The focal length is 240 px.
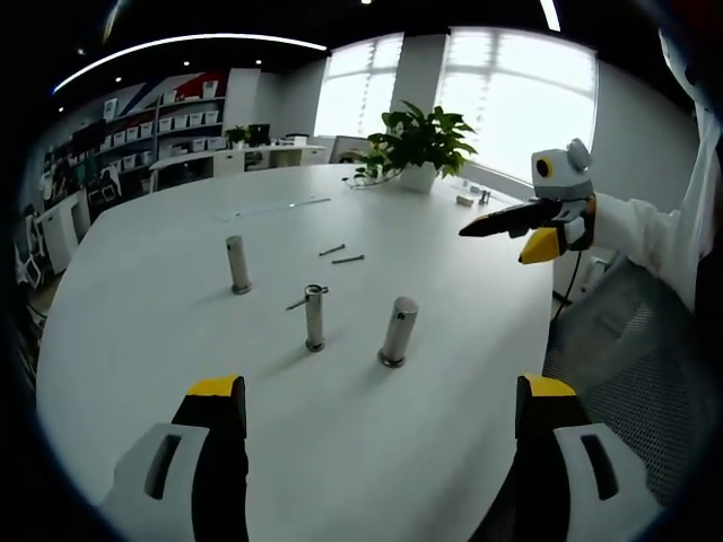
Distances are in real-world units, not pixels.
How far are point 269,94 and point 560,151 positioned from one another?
20.546 feet

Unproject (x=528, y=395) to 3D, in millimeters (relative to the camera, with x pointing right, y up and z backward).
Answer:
(61, -48, -74)

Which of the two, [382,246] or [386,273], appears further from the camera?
[382,246]

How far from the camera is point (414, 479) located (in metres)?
0.117

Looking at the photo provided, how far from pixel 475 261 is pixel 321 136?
4328mm

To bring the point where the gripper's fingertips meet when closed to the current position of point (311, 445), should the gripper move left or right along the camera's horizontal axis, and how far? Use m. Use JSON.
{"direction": "left", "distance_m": 0.049}

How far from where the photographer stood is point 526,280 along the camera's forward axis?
0.397 meters

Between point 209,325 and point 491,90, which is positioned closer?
point 209,325

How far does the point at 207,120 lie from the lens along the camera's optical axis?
124.30 inches

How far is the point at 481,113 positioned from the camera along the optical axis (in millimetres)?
1928

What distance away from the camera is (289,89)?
12.894 feet

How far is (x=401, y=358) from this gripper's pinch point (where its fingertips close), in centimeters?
8.9

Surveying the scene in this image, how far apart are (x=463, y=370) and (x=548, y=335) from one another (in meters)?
0.186

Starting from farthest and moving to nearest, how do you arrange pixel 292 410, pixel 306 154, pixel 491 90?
pixel 306 154
pixel 491 90
pixel 292 410

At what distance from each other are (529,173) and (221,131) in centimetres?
550.1

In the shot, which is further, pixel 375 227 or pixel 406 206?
pixel 406 206

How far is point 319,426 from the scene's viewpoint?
143 millimetres

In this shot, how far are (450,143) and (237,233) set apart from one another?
2.460 ft

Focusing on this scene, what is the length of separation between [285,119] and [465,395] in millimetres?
5953

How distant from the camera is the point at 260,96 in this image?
12.682 feet

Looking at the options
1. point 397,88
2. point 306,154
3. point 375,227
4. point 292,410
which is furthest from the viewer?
point 306,154

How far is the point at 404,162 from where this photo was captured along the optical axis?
785mm

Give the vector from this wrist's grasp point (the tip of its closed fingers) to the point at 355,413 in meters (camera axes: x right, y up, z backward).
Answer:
(-0.020, -0.044, -0.042)

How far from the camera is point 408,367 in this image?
0.204 meters

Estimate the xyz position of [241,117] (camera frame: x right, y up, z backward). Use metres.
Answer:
(-3.018, 3.511, -3.806)

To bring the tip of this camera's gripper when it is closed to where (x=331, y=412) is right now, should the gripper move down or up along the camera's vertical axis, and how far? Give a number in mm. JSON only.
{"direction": "down", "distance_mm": 43}

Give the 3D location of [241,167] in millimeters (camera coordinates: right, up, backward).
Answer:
(-1648, 1316, -2345)
